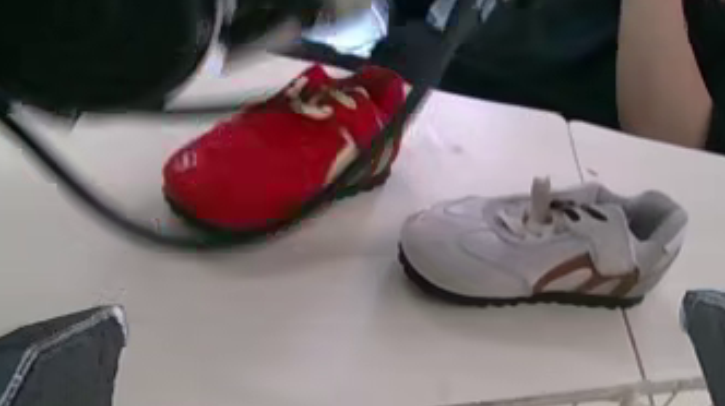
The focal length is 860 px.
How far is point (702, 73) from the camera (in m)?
0.89
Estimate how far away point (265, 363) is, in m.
0.42
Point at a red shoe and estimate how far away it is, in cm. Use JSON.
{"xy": [265, 158], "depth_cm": 47.8}
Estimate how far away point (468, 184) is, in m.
0.57
